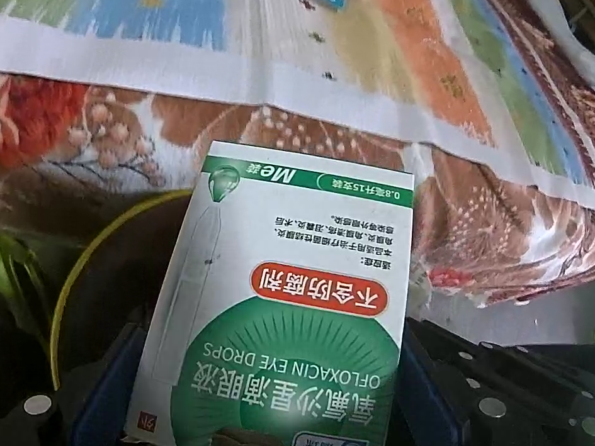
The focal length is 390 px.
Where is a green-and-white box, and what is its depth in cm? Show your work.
Position in the image: (281, 309)
Edge pixels: (161, 291), (400, 338)
Size in the image = sqrt((400 - 161)**2 + (338 - 291)**2) = 244 px
True size ~ 6.5 cm
Depth = focal length * true size / size in the image = 390 * 6.5 / 244 = 10.4 cm
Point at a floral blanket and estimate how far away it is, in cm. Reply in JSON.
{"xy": [529, 187], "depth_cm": 38.1}
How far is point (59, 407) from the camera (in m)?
0.069
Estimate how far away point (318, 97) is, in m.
0.271
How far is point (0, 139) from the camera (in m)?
0.200
